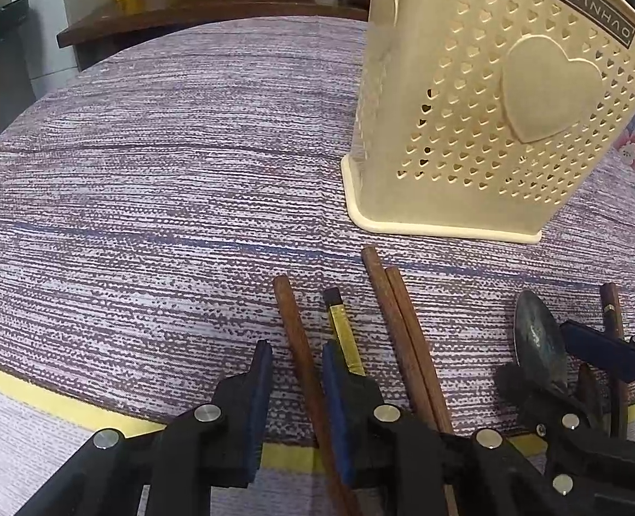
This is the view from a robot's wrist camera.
deeper of the spot at (71, 224) and the brown chopstick seen at (297, 336):
spot at (71, 224)
the spot at (268, 269) distance from lens (centimeters):
15.0
depth diff the spot at (341, 218) - the spot at (340, 299) (centimeters):
3.3
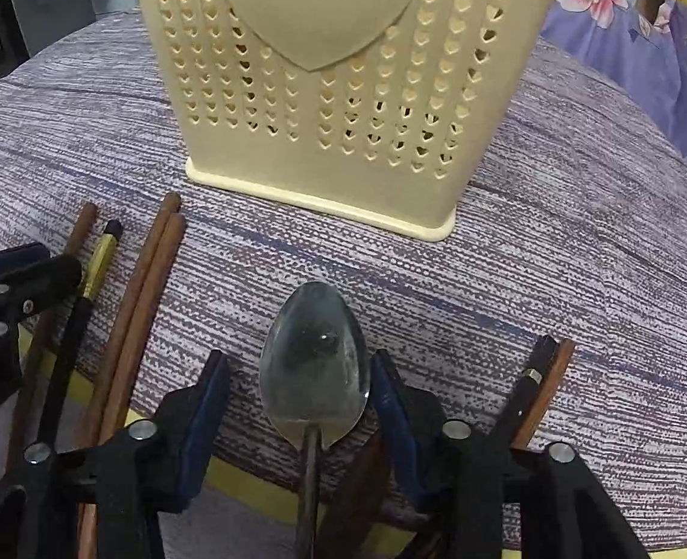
deeper of the spoon seen at (313, 352) and the spot at (402, 243):
spot at (402, 243)
the spot at (582, 168) distance from lens (centimeters):
20.6
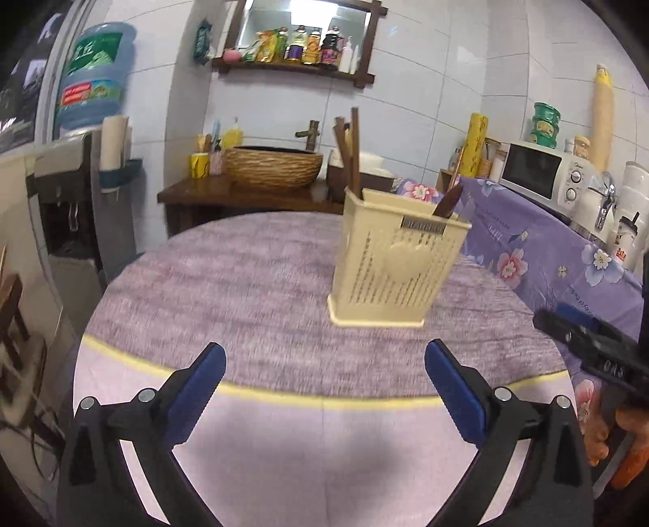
deeper of the cream plastic utensil holder seen at (395, 264) and the woven basin seen at (273, 166):
woven basin
the spot at (457, 219) distance from lens (centimeters):
25.1
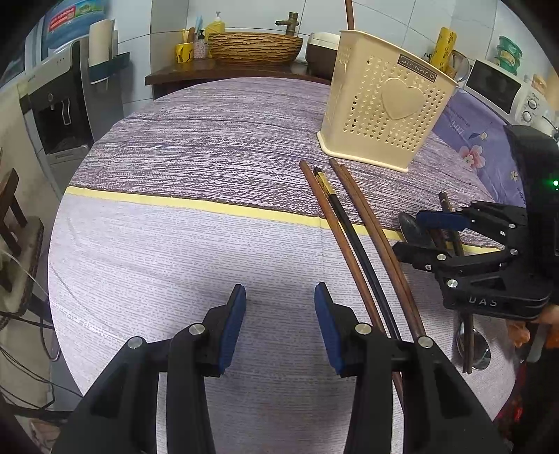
deeper of the spot at (199, 205) and the tabletop seen at (175, 244):
spot at (199, 205)
the spot at (139, 243) distance from lens (centimeters):
13.5
